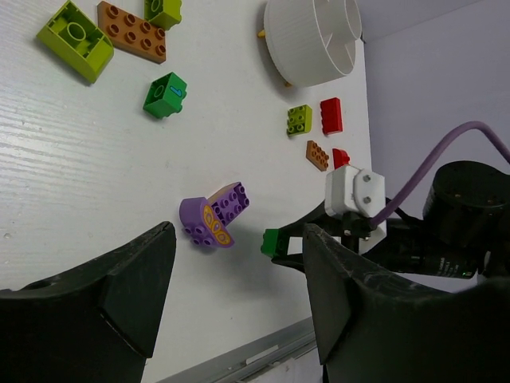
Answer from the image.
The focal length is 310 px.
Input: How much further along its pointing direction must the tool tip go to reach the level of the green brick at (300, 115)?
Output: 0.325 meters
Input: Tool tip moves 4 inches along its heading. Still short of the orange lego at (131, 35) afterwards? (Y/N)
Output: Y
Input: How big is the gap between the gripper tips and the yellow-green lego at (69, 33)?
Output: 0.199 meters
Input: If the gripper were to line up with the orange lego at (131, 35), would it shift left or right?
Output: left
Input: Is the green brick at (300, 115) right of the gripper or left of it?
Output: right
